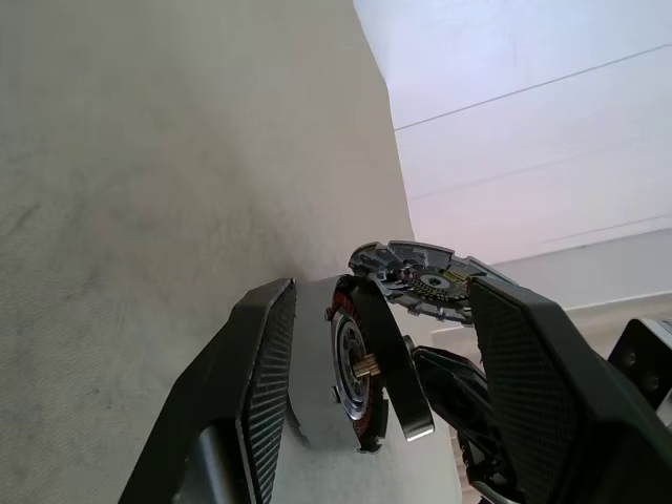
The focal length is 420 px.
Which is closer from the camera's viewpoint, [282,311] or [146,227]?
[282,311]

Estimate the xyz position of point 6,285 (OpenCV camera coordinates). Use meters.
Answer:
(-0.071, 0.006, 0.087)

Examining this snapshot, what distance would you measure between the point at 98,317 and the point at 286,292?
0.160ft

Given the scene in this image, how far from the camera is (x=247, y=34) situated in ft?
0.783

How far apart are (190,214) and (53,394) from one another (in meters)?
0.077

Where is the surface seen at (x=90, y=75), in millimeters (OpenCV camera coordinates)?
(-73, -54, 121)

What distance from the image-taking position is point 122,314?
112 millimetres

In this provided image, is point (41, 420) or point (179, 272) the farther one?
point (179, 272)

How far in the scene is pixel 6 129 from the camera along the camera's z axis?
9.5cm

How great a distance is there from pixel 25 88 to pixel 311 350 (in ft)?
0.427

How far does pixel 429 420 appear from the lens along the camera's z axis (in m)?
0.177

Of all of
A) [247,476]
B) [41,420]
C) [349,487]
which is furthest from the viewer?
[349,487]

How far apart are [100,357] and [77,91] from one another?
75 millimetres

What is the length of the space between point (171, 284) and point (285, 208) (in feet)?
0.348

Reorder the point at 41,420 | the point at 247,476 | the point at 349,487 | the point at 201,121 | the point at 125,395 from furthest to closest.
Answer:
the point at 349,487 > the point at 201,121 > the point at 125,395 > the point at 41,420 > the point at 247,476

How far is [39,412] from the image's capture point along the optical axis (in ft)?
0.286

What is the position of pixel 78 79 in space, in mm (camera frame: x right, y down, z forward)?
(-74, -51, 116)

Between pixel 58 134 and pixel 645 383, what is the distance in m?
0.258

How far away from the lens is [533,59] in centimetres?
76.2

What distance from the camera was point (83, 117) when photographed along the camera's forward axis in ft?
0.377

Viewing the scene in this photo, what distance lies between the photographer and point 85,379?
98 millimetres

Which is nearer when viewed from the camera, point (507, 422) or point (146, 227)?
point (507, 422)

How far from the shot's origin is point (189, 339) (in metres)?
0.136
